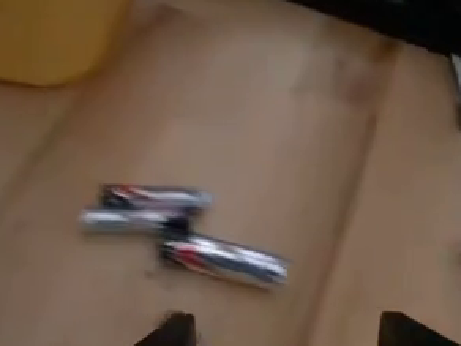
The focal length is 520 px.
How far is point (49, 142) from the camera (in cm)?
22.8
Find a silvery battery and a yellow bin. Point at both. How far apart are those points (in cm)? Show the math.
Silvery battery: at (229, 261), depth ≈ 19.8 cm
Yellow bin: at (14, 22), depth ≈ 20.5 cm
Difference across the image ≈ 12.8 cm
Depth difference = 20.5 - 19.8 = 0.7 cm
Total distance = √(difference across the image² + depth difference²) = √(12.8² + 0.7²) = 12.8 cm
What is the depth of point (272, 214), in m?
0.224
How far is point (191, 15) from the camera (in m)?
0.291
